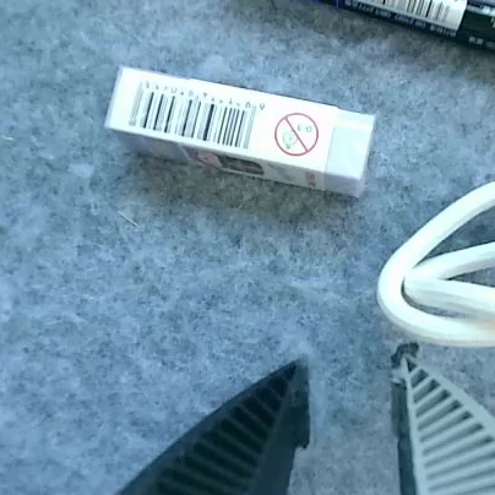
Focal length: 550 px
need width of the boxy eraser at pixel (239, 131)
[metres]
0.019 m.
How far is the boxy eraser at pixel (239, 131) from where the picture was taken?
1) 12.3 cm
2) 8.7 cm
1) 12.3 cm
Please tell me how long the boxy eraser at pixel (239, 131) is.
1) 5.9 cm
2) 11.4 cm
1) 5.9 cm
